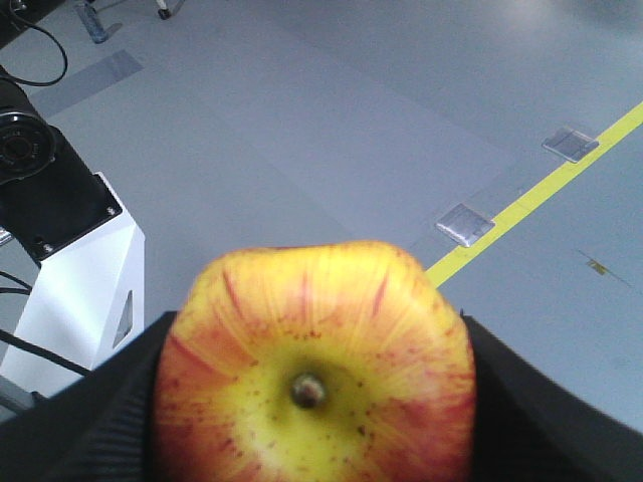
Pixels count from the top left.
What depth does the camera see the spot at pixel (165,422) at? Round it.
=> 9 cm.
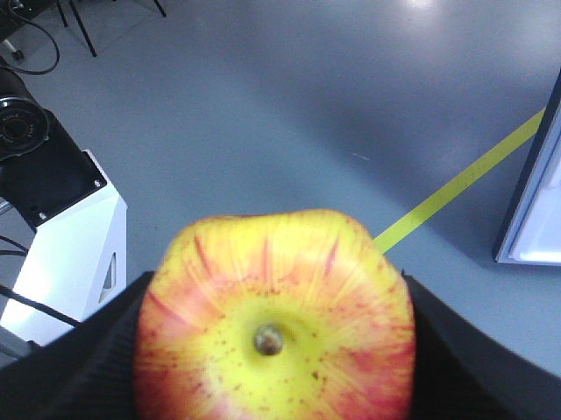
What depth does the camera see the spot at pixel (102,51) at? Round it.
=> 236 cm.
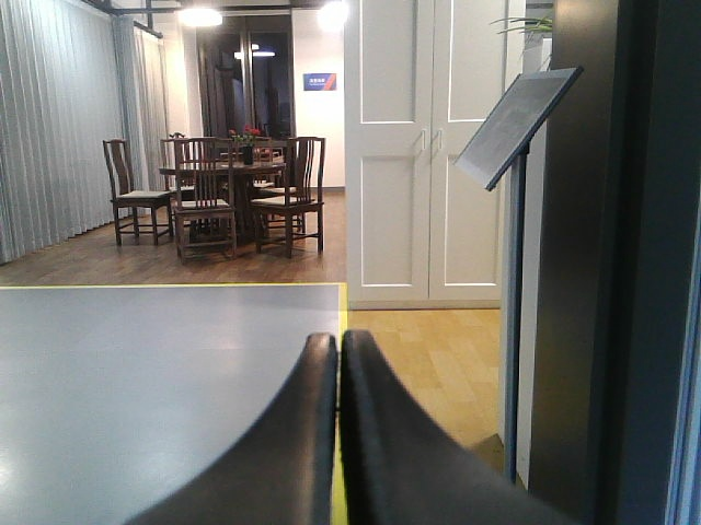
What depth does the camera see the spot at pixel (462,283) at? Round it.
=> 326 cm.
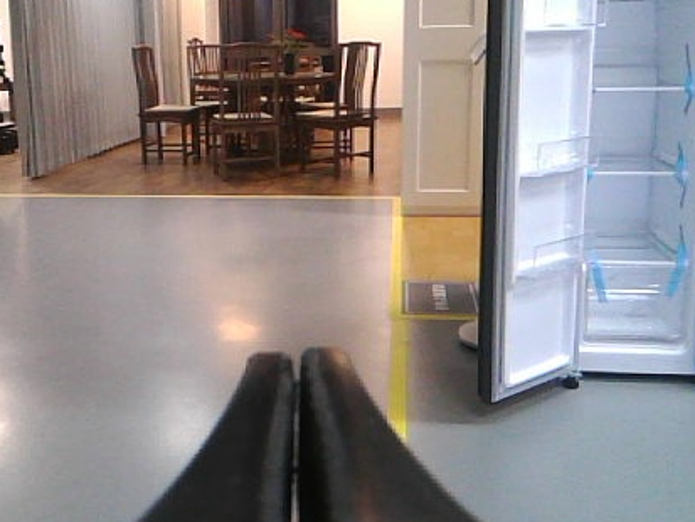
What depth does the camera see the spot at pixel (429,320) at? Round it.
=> 306 cm.
